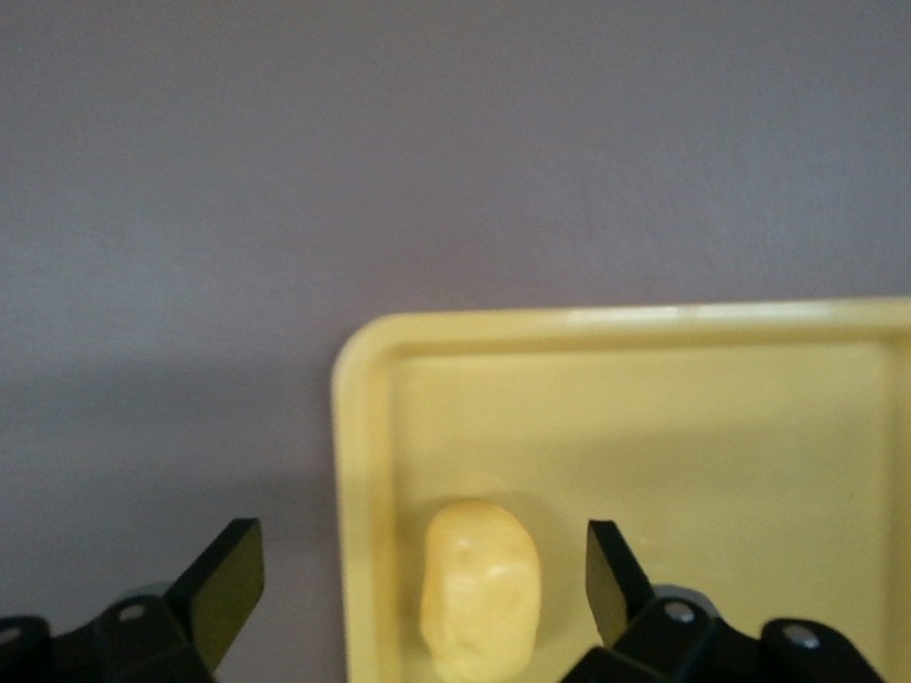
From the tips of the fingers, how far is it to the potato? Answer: Around 12.4 cm, I'd say.
